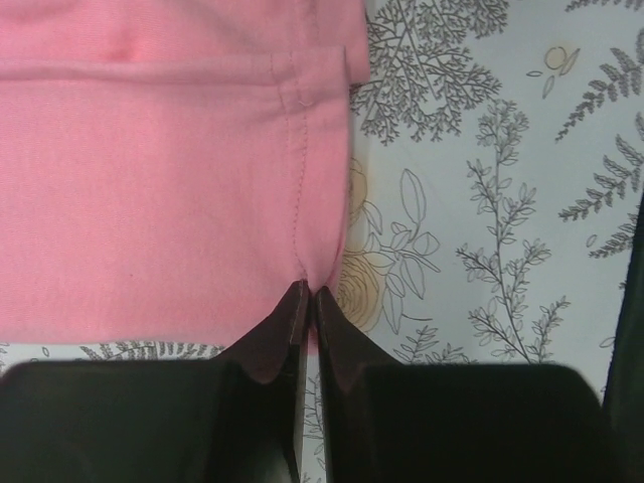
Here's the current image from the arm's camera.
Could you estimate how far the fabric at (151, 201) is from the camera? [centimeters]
Depth: 15 cm.
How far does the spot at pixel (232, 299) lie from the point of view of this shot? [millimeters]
Roughly 151 mm.
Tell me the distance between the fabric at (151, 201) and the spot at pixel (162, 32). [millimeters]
58 mm or so.
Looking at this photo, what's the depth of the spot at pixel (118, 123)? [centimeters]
I'd estimate 14 cm.
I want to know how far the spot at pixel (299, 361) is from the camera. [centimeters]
That's 8 cm.
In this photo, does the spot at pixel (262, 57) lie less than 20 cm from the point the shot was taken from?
yep
